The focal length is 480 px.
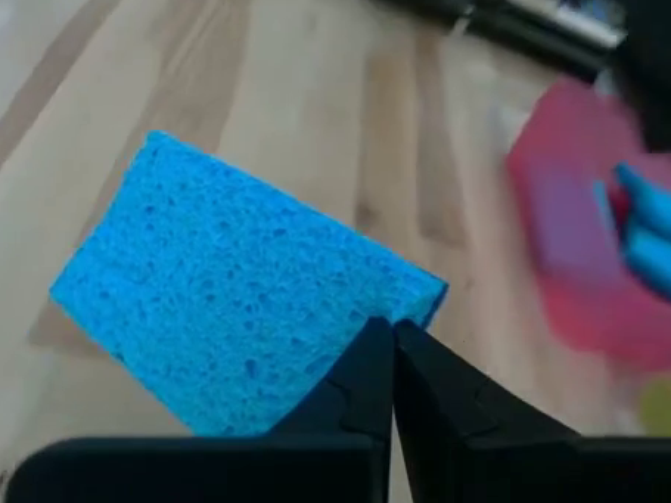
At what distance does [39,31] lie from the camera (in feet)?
1.02

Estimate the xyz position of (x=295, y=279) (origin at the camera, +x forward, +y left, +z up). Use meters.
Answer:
(0.118, 0.010, -0.007)

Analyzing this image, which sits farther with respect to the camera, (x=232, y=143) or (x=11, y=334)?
(x=232, y=143)

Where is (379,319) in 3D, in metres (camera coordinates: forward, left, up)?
(0.104, -0.010, -0.015)

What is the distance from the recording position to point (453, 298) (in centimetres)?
29.1

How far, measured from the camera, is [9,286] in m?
0.21

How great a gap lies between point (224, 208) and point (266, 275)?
23mm

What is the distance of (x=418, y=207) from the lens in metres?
0.33

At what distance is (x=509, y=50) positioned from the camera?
0.53 metres

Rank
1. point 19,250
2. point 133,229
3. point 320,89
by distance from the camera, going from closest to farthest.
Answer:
point 133,229, point 19,250, point 320,89

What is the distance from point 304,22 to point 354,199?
204mm

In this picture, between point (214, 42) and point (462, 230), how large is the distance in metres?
0.23

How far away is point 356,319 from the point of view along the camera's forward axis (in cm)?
11.1

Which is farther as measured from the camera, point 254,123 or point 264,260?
point 254,123

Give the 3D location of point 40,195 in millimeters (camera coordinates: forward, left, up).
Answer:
(243, 149, 28)

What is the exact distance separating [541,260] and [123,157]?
10.66 inches

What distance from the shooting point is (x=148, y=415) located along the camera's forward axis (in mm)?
199

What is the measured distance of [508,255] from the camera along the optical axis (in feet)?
1.08

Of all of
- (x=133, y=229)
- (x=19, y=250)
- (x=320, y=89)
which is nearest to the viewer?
(x=133, y=229)

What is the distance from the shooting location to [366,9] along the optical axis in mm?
475

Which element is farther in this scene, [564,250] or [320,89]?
[320,89]

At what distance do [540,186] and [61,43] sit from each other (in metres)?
0.34

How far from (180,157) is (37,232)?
13.7 cm
